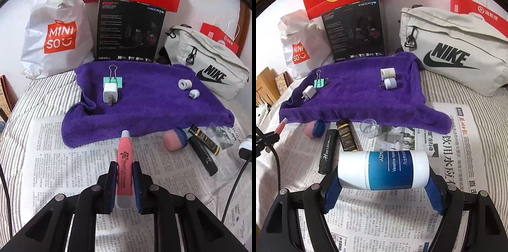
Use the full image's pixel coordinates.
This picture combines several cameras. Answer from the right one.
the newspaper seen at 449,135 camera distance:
17 cm
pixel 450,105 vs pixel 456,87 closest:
pixel 450,105
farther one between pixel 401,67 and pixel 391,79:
pixel 401,67
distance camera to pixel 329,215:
11 cm
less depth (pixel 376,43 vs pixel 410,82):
pixel 410,82
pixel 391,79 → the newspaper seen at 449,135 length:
16 cm
